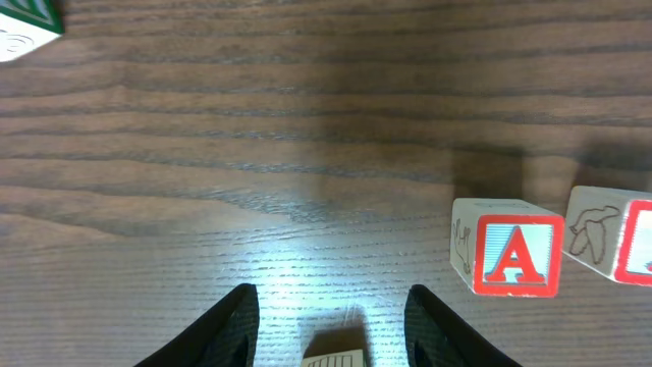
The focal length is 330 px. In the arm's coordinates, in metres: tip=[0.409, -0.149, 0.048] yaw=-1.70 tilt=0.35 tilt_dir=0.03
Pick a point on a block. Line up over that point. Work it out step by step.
Block: at (505, 230)
Where the gripper would land: (332, 245)
Error right in the image ≈ 0.061 m
Error up in the image ≈ 0.016 m
Image right, in the arm's axes = (cos(yaw), sin(yaw)) = (cos(-1.70), sin(-1.70)) = (-0.129, -0.992)
Image up, in the arm's axes = (-sin(yaw), cos(yaw)) = (0.992, -0.129)
Move = error right × image right + error up × image up = 0.061 × (-0.129, -0.992) + 0.016 × (0.992, -0.129) = (0.008, -0.063) m
New position = tip + move = (0.409, -0.149) + (0.008, -0.063) = (0.417, -0.212) m
Length of the move = √(0.008² + (-0.063)²) = 0.064 m
Lined up already (within 0.02 m)? 0.064 ≥ 0.02, so no
